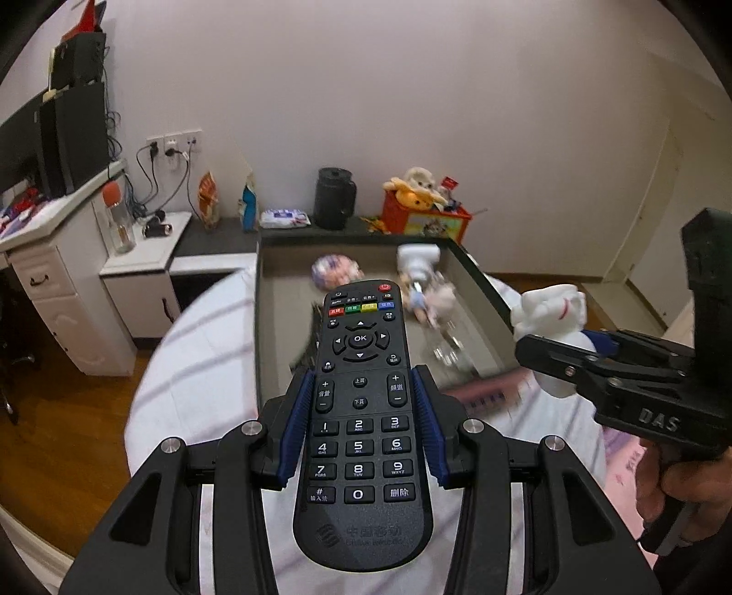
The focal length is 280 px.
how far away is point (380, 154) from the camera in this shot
approx. 105.4 cm
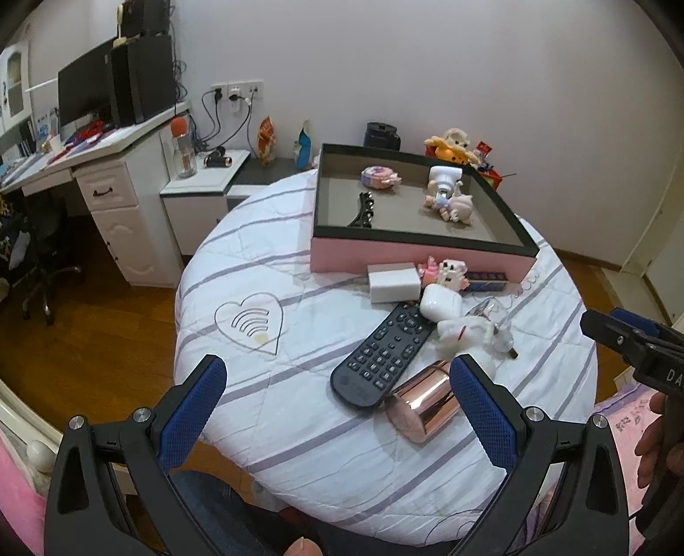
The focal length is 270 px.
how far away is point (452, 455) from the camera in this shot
approx. 16.6 cm
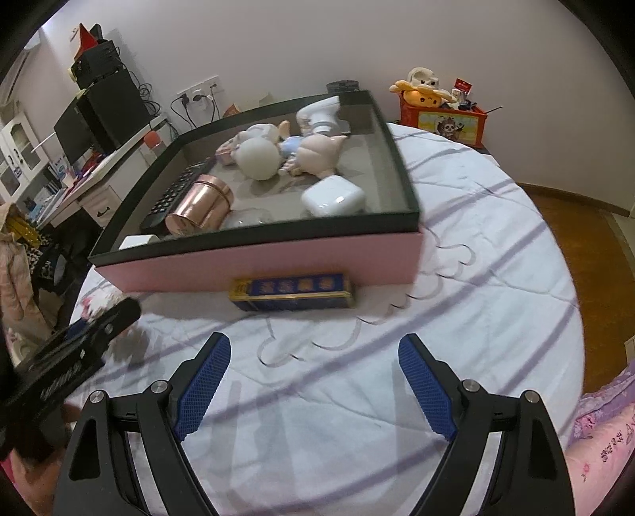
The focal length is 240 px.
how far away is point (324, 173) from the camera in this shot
approx. 21.1 cm
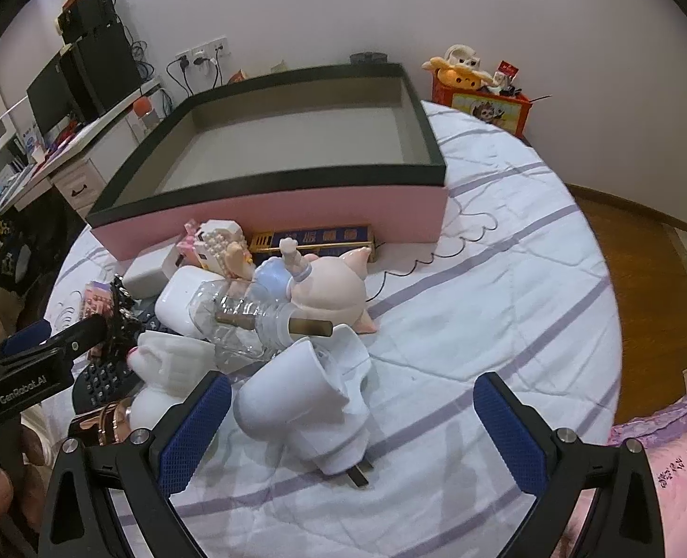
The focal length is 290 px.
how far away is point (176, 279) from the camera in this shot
approx. 15.7 cm
